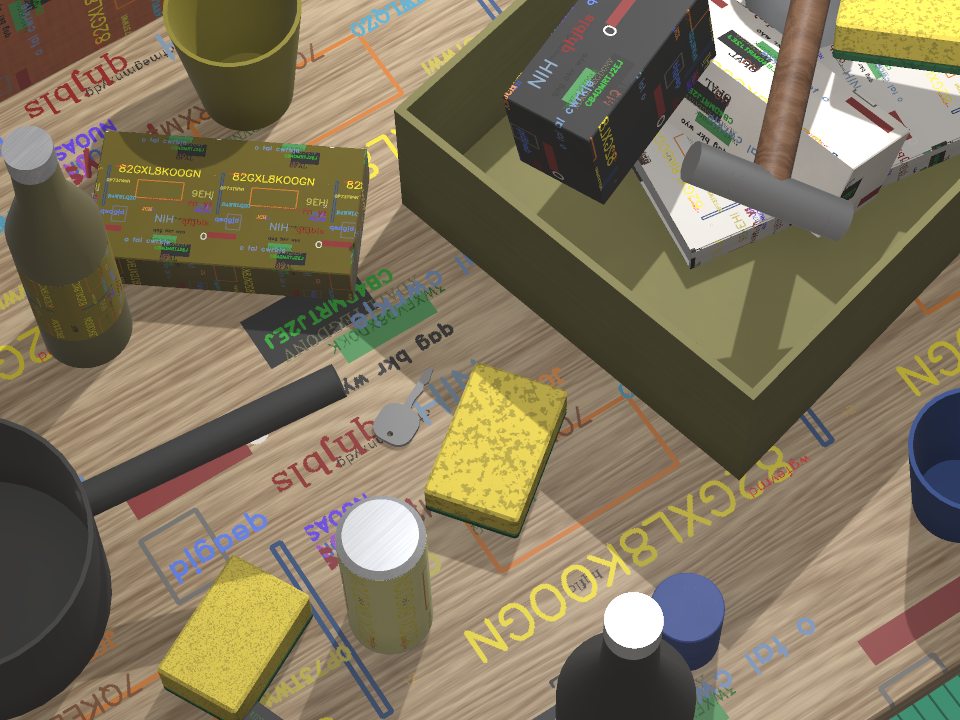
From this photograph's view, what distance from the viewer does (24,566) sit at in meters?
1.649

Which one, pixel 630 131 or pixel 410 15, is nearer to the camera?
pixel 630 131

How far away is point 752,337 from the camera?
171.3 centimetres

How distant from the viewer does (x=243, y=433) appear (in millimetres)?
1570

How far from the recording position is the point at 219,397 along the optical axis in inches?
67.05

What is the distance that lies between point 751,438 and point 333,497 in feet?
0.885

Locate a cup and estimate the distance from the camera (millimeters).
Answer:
(235, 40), 1804 millimeters

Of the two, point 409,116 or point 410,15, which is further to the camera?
point 410,15

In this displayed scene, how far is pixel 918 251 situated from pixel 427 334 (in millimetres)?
324

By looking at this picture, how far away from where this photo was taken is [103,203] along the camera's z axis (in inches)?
67.95

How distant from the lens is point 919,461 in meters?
1.642

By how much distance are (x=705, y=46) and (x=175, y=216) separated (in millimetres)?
364

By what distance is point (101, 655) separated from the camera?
5.334 feet

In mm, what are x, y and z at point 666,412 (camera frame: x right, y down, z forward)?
(120, 34, 1680)

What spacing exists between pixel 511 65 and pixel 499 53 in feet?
0.098

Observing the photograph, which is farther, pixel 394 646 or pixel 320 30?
pixel 320 30

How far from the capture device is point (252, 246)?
1.710 m

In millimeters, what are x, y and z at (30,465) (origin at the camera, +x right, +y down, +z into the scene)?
(-282, 66, 1637)
